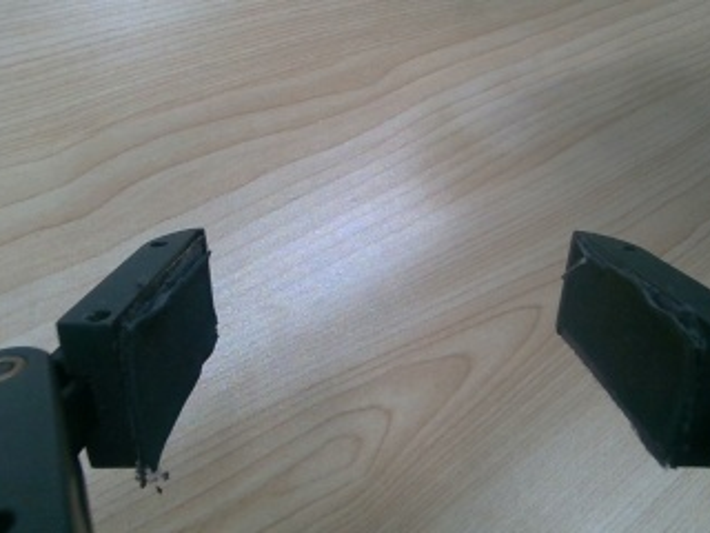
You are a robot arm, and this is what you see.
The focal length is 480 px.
**What is the distance between the camera and the spot at pixel <524, 229> (centimeters)? Return JSON.**
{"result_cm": 20.6}

**Give me the depth of the spot at pixel <469, 169>. In centimeters, please. Return JSON.**
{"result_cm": 21.2}

**For the spot at pixel <362, 72> and the spot at pixel <214, 247>, which is farther from the camera? Return JSON.**
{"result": "spot at pixel <362, 72>"}

**I'm trying to figure out if the spot at pixel <276, 289> or the spot at pixel <143, 294> is closer to the camera. Which? Return JSON.**
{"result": "spot at pixel <143, 294>"}

**What's the camera depth reading for the spot at pixel <249, 283> (centimeters)? Return JSON.**
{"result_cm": 16.9}

